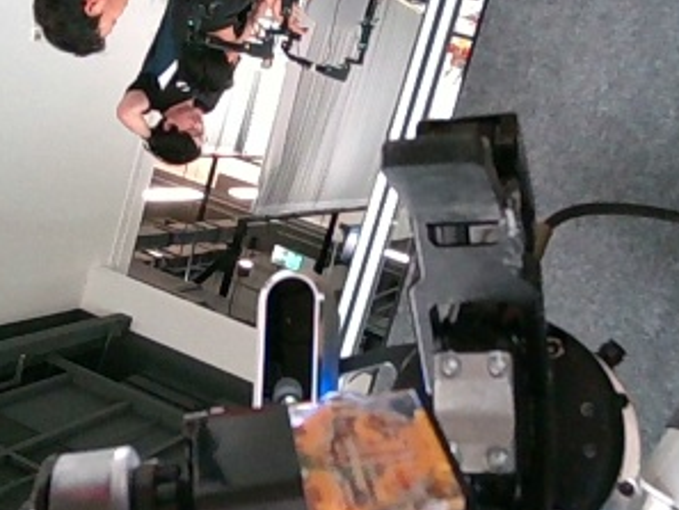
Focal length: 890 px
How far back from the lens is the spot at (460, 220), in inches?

11.1 in

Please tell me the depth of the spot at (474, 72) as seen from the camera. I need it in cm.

132.7 cm

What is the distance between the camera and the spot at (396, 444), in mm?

150 mm

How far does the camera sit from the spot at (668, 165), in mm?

1253 mm

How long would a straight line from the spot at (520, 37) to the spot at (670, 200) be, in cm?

32.0 cm

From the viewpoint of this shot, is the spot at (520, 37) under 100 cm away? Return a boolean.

false

